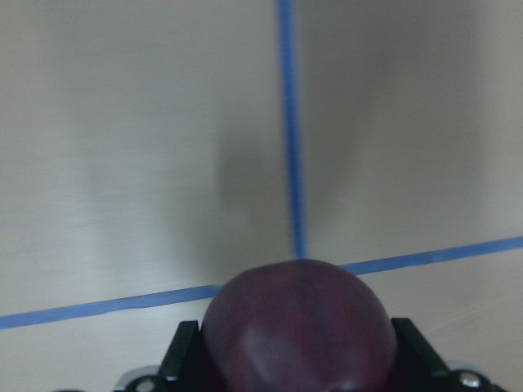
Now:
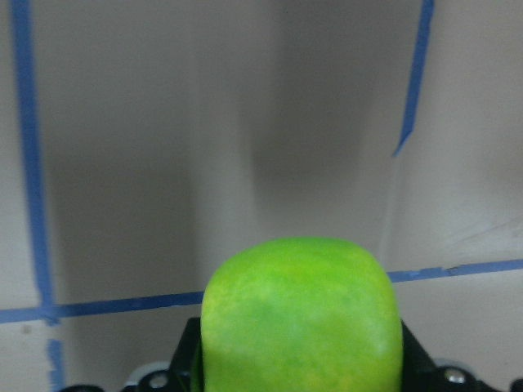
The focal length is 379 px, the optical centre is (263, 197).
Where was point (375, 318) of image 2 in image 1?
moved
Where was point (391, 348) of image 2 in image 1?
moved
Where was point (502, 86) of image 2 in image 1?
out of view
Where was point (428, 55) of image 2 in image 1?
out of view
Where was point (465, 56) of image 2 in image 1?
out of view
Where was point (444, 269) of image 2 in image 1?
out of view
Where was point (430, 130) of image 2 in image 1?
out of view
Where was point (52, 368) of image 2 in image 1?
hidden
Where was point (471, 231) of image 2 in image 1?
out of view
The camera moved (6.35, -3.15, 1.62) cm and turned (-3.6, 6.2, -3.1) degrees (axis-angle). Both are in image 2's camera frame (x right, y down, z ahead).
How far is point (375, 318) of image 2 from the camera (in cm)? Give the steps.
Same point in image 1: it moved, so can't triangulate
Depth by eye ≈ 13.7 cm
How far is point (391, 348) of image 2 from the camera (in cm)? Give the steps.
Same point in image 1: it moved, so can't triangulate
Depth by eye ≈ 13.3 cm
